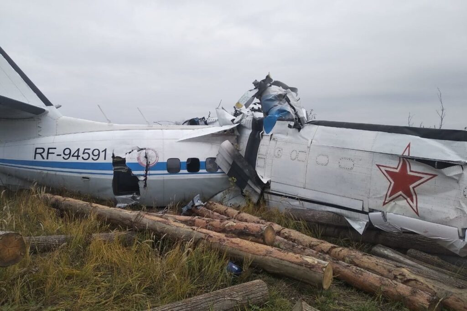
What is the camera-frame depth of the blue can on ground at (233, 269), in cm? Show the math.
Edge pixels: (226, 264), (241, 273)
True size parallel to the image plane ≈ 24.1 cm
Size in pixels = √((241 - 226)² + (273 - 264)²) = 17 px
Focal length ≈ 320 px
Depth = focal length · true size / size in pixels = 320 · 24.1 / 17 = 453.6 cm
